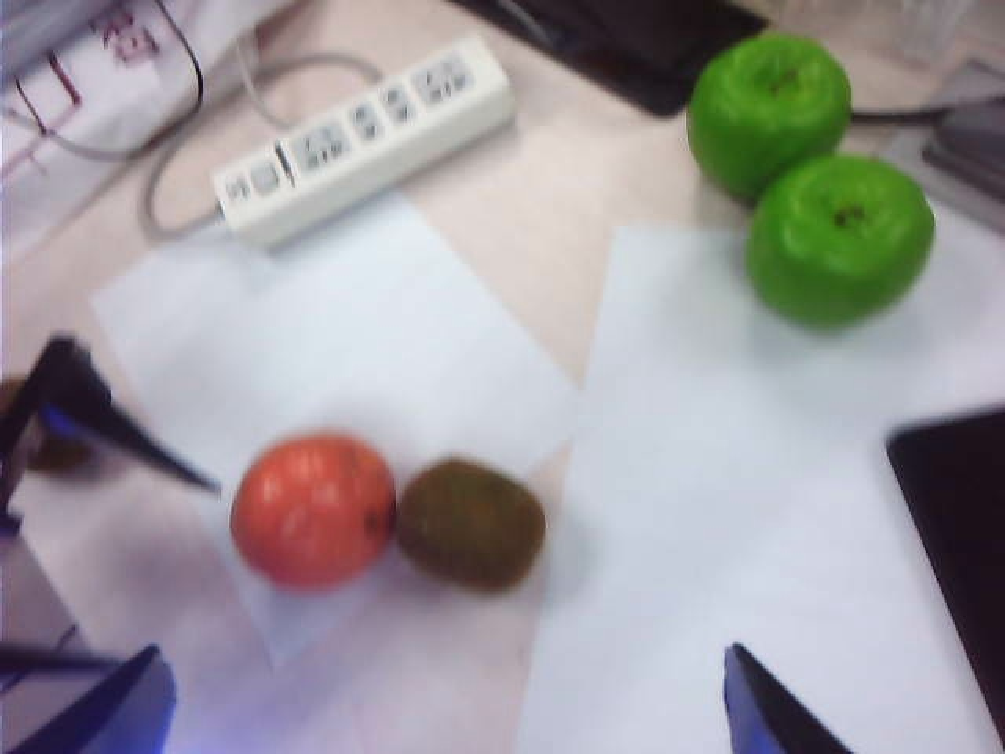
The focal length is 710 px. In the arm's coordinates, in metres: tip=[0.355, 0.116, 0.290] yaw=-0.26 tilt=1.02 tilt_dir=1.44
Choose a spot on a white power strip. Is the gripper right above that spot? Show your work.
White power strip: at (363, 140)
Where the gripper would land: (613, 708)
Gap right in the image ~ -0.136 m
Gap up in the image ~ 0.317 m
Image right, in the arm's axes = (cos(yaw), sin(yaw)) = (cos(-0.26), sin(-0.26)) = (0.966, -0.257)
Image up, in the arm's axes = (-sin(yaw), cos(yaw)) = (0.257, 0.966)
Move = gap right * image right + gap up * image up = -0.136 * (0.966, -0.257) + 0.317 * (0.257, 0.966) = (-0.050, 0.341) m
New position = tip + move = (0.355, 0.116) + (-0.050, 0.341) = (0.305, 0.457) m
Length of the move = sqrt((-0.050)**2 + 0.341**2) = 0.345 m
Lined up (within 0.02 m)? 0.345 >= 0.02, so no
